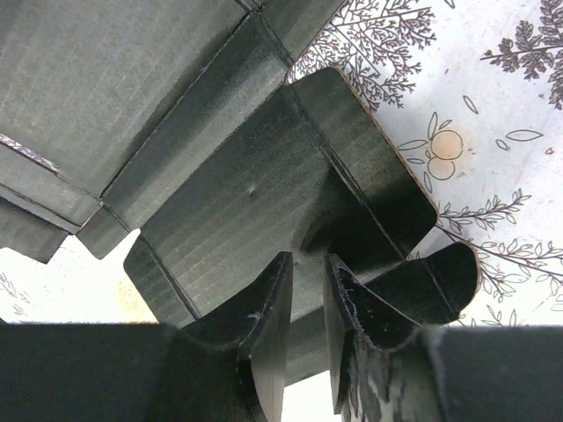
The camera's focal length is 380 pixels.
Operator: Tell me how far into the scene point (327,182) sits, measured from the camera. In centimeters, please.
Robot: 14.0 cm.
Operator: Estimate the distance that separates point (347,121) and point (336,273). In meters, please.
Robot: 0.053 m.
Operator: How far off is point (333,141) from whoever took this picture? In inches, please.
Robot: 5.3 in.
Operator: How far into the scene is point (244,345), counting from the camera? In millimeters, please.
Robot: 62 mm.
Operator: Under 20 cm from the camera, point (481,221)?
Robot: Yep.
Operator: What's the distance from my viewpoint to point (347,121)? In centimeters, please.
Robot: 13.1 cm.
